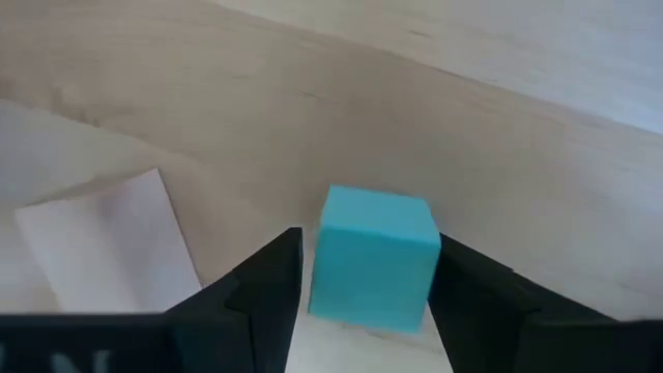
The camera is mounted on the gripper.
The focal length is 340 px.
[request] Looking at the image, is the pale tan block at (103, 244) situated on the gripper's left or right? Tell me briefly.
[reply] Looks like left.
[request] Does the teal block at (371, 256) lie closer than 1 centimeter to the tips of the claw? Write 1 for yes and 0 for no.
[reply] 0
